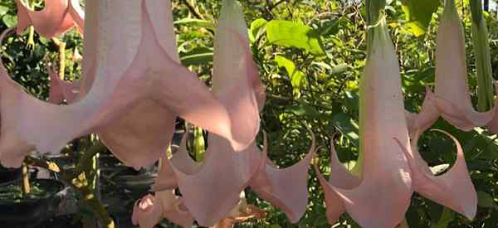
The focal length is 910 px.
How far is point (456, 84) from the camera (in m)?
1.14
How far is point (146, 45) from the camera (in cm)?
93.6
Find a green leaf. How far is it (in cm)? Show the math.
Position in the image: (294, 36)
Opposite edges: (266, 27), (322, 49)
Size in the image = sqrt((322 - 266)^2 + (49 - 27)^2) = 60 px
Physical size ≈ 9.0 cm
Distance = focal length * physical size / size in the image = 910 * 9.0 / 60 = 136.5 cm
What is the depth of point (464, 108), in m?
1.13
